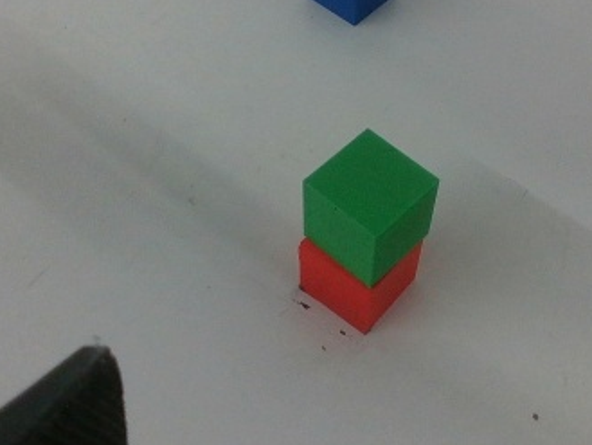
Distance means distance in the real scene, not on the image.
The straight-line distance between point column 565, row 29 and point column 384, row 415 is 359 millimeters.
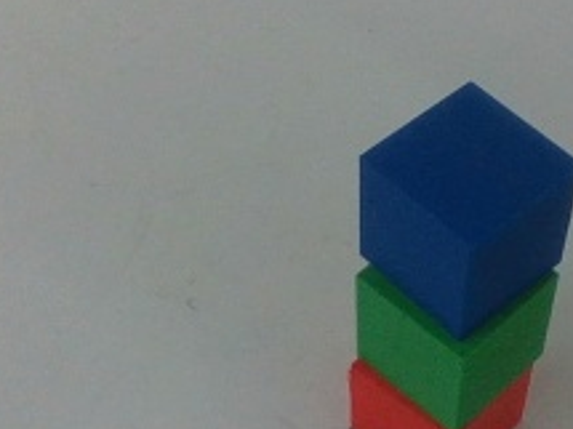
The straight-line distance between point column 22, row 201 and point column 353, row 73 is 177 millimeters.
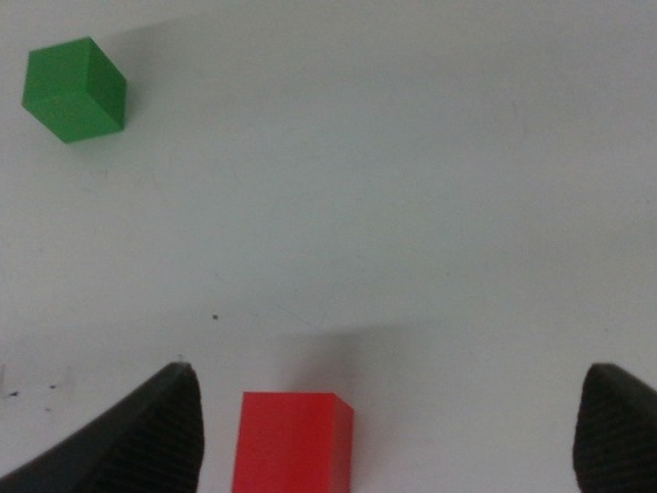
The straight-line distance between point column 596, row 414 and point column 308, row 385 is 267 millimeters.
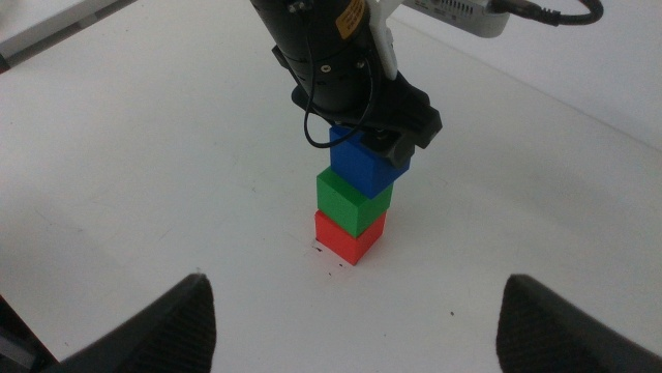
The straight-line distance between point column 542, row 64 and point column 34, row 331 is 634 millimeters.
